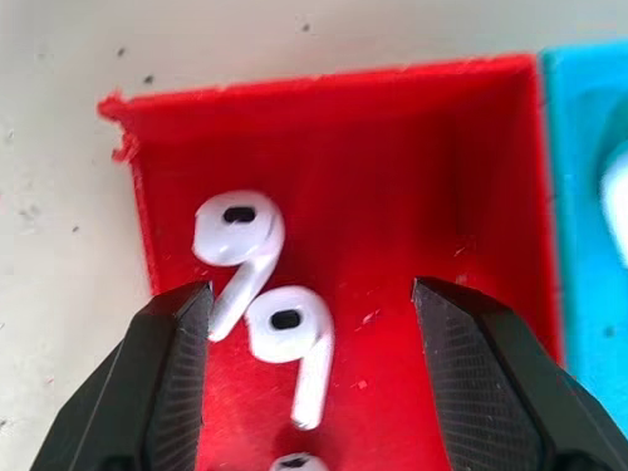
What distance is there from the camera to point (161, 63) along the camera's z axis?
12.4 centimetres

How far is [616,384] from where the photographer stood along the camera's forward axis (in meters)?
0.123

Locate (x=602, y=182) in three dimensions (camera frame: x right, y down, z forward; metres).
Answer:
(0.066, -0.012, 0.117)

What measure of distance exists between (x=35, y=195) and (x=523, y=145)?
11.3 centimetres

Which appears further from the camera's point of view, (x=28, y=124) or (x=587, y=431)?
(x=28, y=124)

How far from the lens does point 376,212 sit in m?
0.122

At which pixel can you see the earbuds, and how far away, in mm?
[293,330], 111 mm

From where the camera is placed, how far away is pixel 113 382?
6.6cm

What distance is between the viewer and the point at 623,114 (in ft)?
0.390

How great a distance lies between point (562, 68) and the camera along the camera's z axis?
0.099 m

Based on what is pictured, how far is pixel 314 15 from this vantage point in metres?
0.127

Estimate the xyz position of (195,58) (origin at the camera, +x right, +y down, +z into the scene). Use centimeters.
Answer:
(-3.0, -4.5, 12.5)

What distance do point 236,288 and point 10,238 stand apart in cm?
6.3

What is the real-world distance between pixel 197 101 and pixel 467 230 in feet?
0.225

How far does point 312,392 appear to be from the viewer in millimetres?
117

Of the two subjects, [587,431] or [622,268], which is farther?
[622,268]

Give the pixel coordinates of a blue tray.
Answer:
[590, 117]

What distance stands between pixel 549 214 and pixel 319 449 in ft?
0.265
